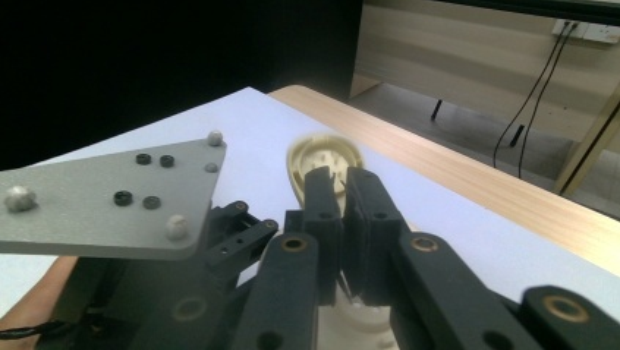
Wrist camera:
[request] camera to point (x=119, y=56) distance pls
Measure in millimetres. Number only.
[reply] 617
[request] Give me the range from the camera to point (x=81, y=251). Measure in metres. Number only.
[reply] 0.070
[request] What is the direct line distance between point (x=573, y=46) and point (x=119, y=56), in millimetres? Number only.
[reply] 1314
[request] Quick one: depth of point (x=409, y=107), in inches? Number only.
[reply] 74.8
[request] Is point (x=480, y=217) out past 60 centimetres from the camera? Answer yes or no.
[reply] no
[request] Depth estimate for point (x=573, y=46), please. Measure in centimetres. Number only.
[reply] 103.0
